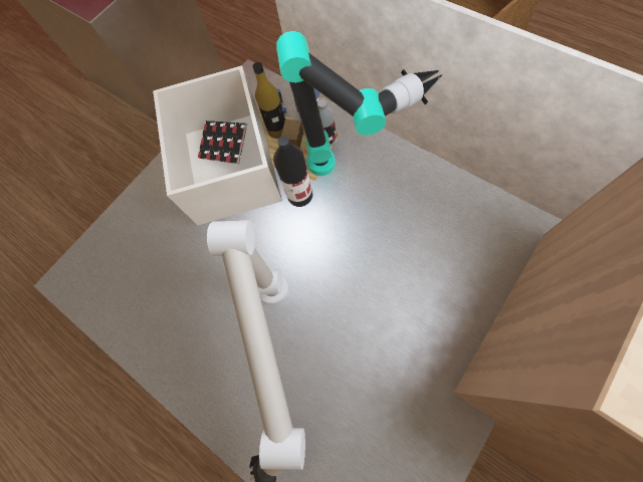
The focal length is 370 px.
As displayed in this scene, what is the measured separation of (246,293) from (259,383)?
0.175 m

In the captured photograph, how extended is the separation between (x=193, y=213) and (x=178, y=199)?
0.332 ft

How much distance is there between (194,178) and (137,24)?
116.8 centimetres

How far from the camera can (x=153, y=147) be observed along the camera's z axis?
244.0 cm

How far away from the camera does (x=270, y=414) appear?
71.9 cm

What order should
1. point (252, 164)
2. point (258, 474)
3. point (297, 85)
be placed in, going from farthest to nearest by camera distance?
point (252, 164) → point (297, 85) → point (258, 474)

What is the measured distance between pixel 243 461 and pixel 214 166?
3.105ft

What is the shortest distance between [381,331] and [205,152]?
34.02 inches

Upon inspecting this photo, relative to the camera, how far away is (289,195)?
1.194 metres

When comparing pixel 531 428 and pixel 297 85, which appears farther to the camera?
pixel 297 85

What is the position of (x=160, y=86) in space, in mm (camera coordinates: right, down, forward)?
(-964, -922, 2227)

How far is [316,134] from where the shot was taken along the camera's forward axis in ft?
3.625

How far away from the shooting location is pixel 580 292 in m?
0.638

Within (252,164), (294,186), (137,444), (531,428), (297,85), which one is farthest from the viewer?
(137,444)

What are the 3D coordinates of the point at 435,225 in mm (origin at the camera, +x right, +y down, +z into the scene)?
(365, -50, 1194)

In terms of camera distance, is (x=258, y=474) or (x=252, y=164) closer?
(x=258, y=474)

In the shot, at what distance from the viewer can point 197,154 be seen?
1.370m

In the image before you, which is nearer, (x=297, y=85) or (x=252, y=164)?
(x=297, y=85)

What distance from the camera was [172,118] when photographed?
1288mm

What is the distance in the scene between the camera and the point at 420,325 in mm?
1090

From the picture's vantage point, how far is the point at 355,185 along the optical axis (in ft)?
4.169

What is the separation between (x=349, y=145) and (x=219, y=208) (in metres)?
0.505

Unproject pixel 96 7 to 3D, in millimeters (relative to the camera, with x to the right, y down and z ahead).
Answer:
(-1061, -1104, 1760)
